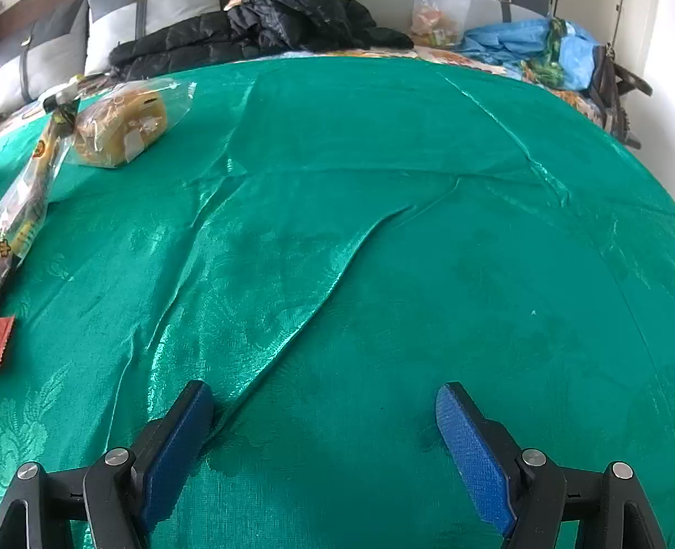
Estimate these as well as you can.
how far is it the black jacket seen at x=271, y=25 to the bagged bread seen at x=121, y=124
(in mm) 720
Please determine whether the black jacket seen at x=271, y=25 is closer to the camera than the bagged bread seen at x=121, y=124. no
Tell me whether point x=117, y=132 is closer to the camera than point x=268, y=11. yes
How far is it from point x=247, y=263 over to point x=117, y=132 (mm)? 165
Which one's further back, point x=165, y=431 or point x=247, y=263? point x=247, y=263
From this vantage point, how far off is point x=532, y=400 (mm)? 111
